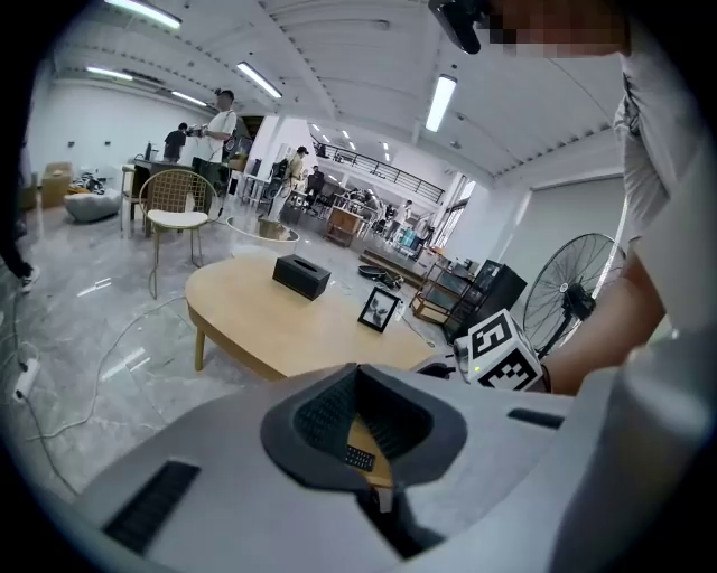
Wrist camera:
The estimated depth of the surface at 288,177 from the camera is 2.90 m.
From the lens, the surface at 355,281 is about 2.31 m away.
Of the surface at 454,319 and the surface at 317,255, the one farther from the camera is the surface at 317,255.
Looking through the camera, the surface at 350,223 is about 3.53 m away.
